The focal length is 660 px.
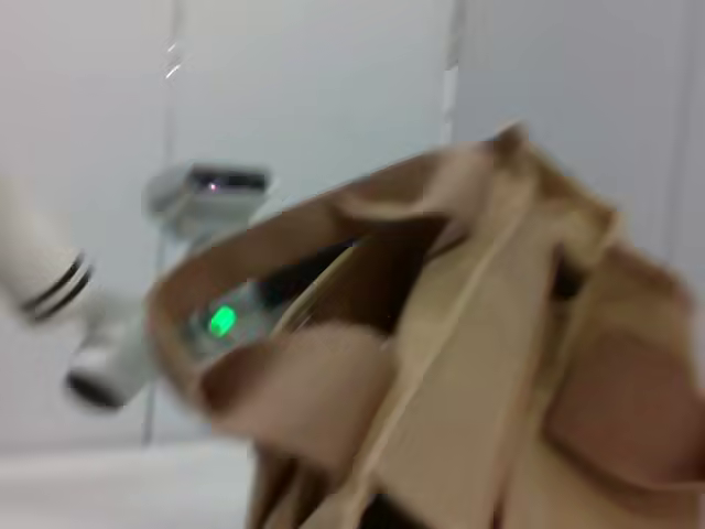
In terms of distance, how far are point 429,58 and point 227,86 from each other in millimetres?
307

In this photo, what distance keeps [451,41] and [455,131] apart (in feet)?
0.443

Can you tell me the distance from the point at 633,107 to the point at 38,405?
78.9 cm

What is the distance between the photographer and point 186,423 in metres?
0.903

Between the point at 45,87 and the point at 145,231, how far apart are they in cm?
20.8

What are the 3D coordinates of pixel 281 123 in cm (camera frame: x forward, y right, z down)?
(92.7, -10.9, -19.7)

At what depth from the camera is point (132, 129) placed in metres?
0.857

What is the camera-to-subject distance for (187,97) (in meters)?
0.877

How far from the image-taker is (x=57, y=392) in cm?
84.2

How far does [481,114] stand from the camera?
968 millimetres

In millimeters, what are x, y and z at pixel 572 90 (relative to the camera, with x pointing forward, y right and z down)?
(826, 261, -215)

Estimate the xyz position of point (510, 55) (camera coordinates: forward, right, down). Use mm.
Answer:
(923, 207, -289)

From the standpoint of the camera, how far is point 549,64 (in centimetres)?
86.1

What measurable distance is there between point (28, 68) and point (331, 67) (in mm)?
385

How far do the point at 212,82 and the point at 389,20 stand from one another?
0.905 feet

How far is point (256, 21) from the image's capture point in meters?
0.900

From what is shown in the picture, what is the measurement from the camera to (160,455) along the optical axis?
0.832 m

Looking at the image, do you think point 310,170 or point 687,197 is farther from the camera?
point 310,170

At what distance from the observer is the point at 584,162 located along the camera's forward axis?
2.634ft

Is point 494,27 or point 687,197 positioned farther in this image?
point 494,27
